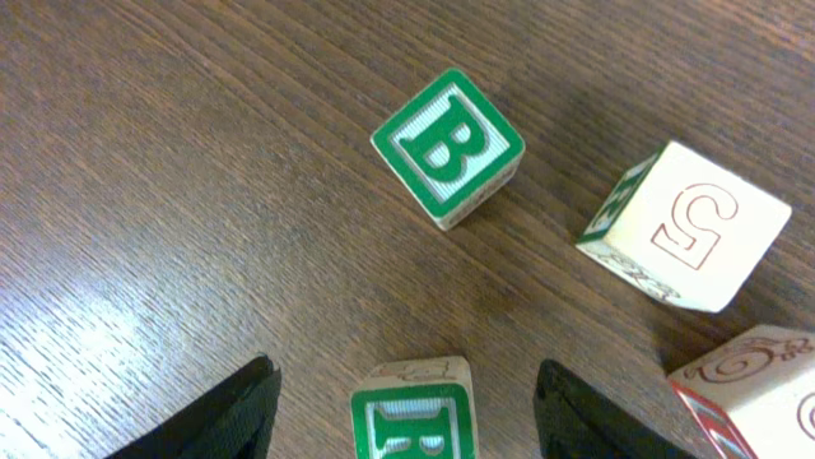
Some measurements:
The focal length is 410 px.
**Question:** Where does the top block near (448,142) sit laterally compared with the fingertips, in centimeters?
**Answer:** It comes to 1.2 centimeters right.

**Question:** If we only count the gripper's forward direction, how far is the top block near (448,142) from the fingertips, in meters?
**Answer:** Around 0.036 meters forward.

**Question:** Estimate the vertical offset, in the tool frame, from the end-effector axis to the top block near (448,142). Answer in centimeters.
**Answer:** Shift 4.7 centimeters up.

